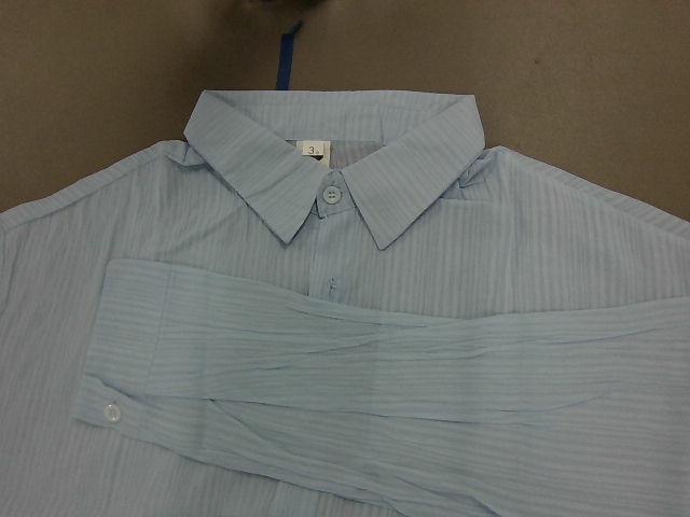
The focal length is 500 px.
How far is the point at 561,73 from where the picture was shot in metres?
0.35

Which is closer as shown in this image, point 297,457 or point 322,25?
point 297,457

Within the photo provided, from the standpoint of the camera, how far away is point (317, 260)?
343mm

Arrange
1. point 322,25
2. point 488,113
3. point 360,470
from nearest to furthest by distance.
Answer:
1. point 360,470
2. point 488,113
3. point 322,25

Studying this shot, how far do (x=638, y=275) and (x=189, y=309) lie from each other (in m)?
0.30

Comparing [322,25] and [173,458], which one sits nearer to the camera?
[173,458]

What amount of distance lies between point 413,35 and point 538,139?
12.2 cm

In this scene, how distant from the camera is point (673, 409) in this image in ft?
0.98

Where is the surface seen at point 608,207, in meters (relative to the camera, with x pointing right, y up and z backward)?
(0.173, 0.033, -0.329)

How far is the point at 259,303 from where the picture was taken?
13.49 inches

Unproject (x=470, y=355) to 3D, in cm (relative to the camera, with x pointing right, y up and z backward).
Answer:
(7.9, -6.3, -31.9)

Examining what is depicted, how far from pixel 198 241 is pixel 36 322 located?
0.435 ft

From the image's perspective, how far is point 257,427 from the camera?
0.32 m

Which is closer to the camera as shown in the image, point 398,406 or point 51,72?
point 398,406

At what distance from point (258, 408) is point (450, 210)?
0.605 feet

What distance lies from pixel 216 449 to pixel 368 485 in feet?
0.33

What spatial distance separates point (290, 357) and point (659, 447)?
0.23 m

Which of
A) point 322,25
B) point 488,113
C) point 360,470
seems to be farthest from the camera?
point 322,25

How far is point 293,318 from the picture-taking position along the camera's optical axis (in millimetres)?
337

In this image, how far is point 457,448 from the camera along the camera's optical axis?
0.31 metres

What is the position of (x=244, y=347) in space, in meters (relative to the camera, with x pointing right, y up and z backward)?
(-0.069, -0.061, -0.337)

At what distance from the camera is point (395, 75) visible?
0.37 m

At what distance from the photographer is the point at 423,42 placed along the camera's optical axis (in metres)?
0.37
